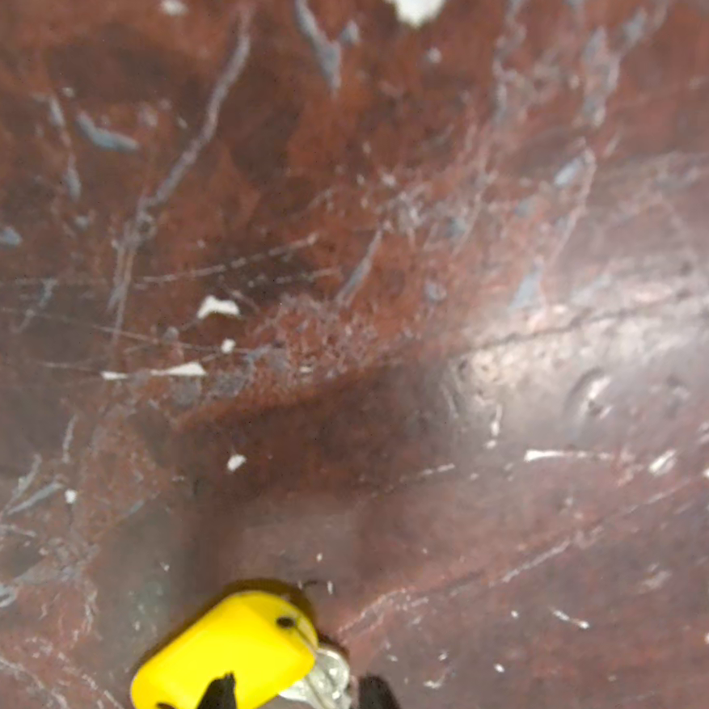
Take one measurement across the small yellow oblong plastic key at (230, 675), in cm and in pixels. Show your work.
Physical size ≈ 2.3 cm
Endpoints: (192, 623), (254, 708)
Apparent size = √((254 − 192)² + (708 − 623)²) = 105 px
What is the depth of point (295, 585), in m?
0.105
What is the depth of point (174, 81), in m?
0.066
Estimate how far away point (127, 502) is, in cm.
9.7
